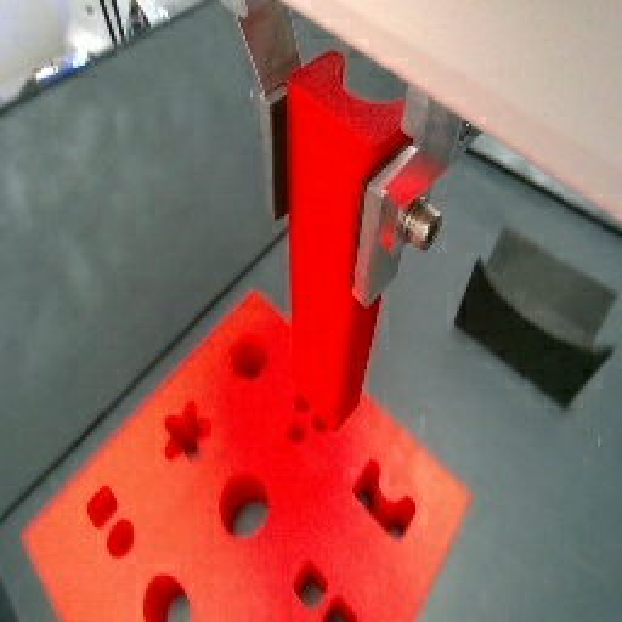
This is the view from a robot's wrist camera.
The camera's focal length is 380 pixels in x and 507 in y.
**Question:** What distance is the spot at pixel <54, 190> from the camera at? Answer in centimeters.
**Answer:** 34.2 cm

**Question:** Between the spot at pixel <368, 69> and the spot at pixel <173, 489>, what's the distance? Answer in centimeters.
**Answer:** 49.2 cm

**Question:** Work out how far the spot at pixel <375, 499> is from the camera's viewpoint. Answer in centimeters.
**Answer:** 30.0 cm

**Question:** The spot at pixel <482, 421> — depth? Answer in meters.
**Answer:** 0.360 m

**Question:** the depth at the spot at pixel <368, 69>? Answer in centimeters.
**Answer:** 55.1 cm

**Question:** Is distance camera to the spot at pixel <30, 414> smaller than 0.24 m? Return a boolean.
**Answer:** false

